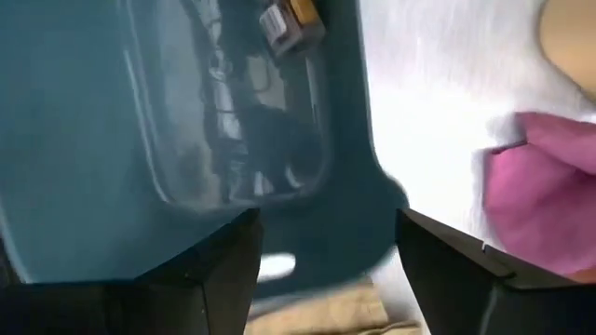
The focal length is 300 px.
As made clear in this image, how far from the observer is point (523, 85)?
28.4cm

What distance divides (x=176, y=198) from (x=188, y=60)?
0.395 feet

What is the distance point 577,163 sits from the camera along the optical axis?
276mm

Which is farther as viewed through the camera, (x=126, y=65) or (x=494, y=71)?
(x=494, y=71)

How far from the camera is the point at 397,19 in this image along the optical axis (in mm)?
259

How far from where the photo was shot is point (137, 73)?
24.9 cm

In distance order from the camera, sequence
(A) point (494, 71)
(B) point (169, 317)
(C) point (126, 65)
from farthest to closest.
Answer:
(A) point (494, 71), (C) point (126, 65), (B) point (169, 317)

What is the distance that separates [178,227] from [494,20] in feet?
1.102

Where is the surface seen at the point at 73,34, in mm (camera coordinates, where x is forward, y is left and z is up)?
(203, 157, 91)

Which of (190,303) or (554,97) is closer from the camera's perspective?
(190,303)

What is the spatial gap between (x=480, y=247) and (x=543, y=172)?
0.973ft

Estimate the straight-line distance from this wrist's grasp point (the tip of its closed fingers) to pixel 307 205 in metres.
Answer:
0.159

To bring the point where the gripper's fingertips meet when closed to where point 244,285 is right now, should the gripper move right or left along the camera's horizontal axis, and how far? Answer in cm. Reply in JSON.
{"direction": "left", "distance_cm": 2.7}

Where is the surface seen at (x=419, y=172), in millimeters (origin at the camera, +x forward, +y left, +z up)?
(292, -113, -4)

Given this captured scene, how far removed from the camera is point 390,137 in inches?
11.07

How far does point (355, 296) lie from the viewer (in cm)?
29.5

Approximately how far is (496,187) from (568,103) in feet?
0.350

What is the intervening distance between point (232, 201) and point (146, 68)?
0.134 m

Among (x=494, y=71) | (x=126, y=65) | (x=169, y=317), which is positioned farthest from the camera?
(x=494, y=71)

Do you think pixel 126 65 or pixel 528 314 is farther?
pixel 126 65

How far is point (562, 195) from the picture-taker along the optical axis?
291 millimetres

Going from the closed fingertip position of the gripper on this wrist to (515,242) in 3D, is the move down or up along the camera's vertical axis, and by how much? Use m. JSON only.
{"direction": "down", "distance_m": 0.054}

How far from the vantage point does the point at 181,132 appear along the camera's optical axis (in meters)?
0.263

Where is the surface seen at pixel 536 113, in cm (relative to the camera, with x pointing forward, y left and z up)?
(28.5, -22.4, 5.3)

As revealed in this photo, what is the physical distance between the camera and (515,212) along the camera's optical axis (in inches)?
11.76

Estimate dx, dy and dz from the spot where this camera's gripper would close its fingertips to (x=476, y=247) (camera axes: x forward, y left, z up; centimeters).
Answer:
(-3.7, -3.1, -0.1)

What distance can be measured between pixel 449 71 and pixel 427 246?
0.796ft
